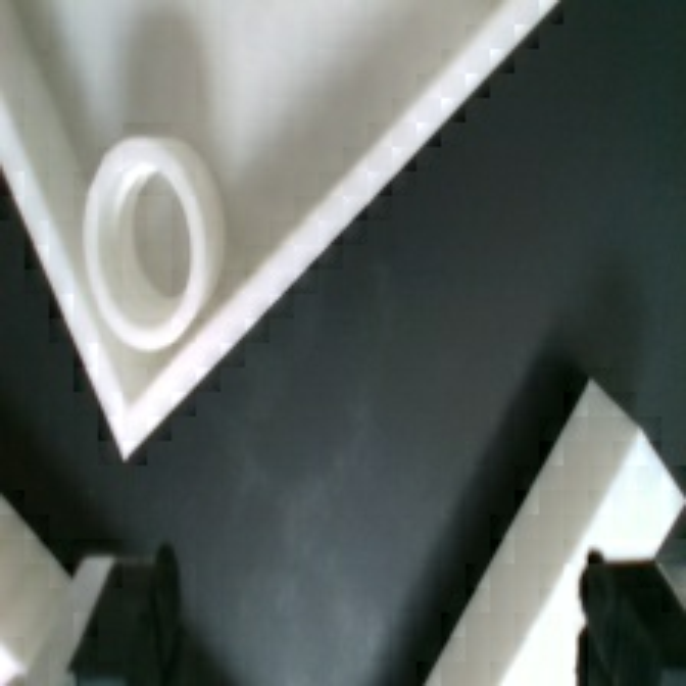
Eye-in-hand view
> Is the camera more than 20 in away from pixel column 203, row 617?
No.
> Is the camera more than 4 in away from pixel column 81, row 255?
Yes.
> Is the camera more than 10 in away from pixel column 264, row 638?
No.
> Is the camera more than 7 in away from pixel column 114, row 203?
No.
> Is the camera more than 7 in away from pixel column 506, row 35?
No.
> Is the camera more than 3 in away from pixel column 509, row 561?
Yes.
